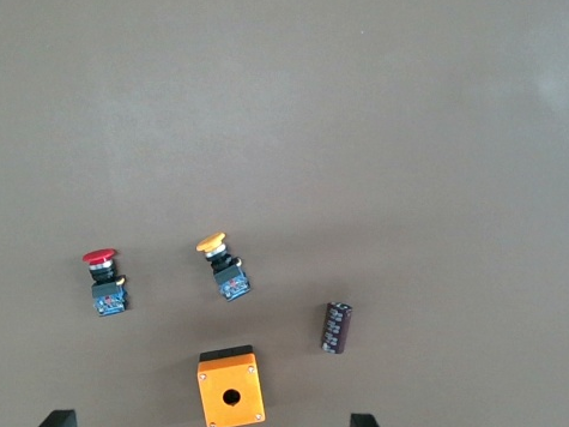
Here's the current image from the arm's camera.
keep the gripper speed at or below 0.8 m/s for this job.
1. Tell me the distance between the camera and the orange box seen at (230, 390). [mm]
576 millimeters
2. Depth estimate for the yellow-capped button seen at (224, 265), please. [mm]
581 millimeters
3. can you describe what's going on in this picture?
two push buttons, one with a red cap and one with a yellow cap, are lying on their sides near a dark cylinder with pale markings. below them is an orange and black box with a round hole in its face. the tips of two dark gripper fingers show at the bottom edge.
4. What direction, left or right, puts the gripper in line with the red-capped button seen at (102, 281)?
left
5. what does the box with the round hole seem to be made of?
plastic, by the look of it
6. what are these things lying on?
a plain grey surface
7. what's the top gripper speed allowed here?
0.8 m/s
